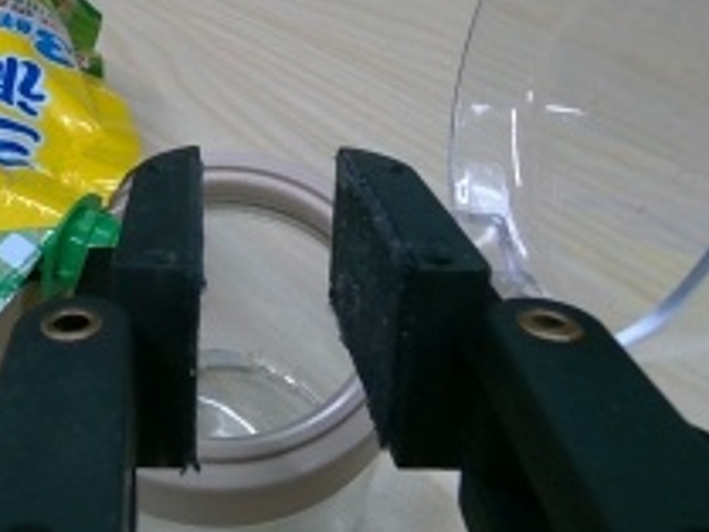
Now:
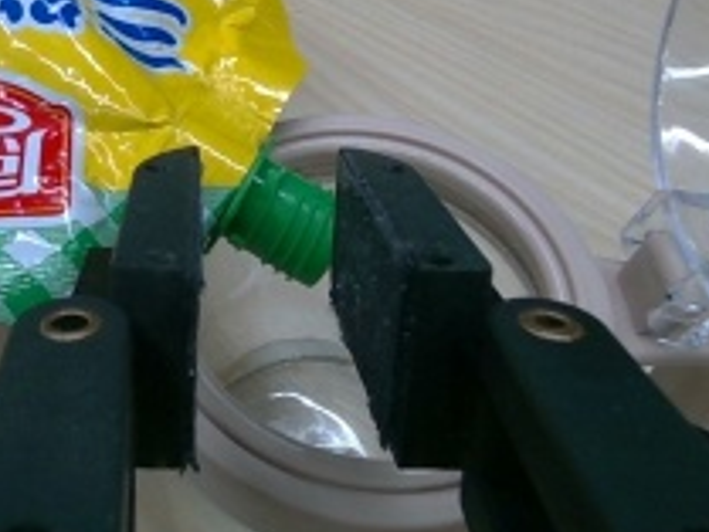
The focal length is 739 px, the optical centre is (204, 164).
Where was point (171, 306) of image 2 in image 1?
on the gripper
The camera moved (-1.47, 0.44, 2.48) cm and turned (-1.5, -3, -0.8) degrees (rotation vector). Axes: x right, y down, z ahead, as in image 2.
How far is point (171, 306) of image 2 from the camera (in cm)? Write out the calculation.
Same point in image 1: it moves with the camera, so can't triangulate
Depth ≈ 7.4 cm
